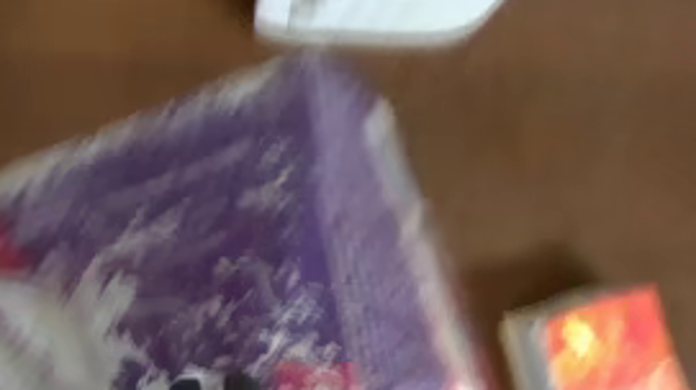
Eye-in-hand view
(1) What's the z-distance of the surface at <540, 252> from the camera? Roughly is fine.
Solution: Relative to the camera, the surface at <540, 252> sits at a depth of 347 millimeters.
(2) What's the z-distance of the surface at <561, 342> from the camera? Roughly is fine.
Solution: Relative to the camera, the surface at <561, 342> sits at a depth of 314 millimeters.
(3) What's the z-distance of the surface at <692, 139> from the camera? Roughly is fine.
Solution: Relative to the camera, the surface at <692, 139> sits at a depth of 378 millimeters.
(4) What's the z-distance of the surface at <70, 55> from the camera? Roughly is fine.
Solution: Relative to the camera, the surface at <70, 55> sits at a depth of 299 millimeters.
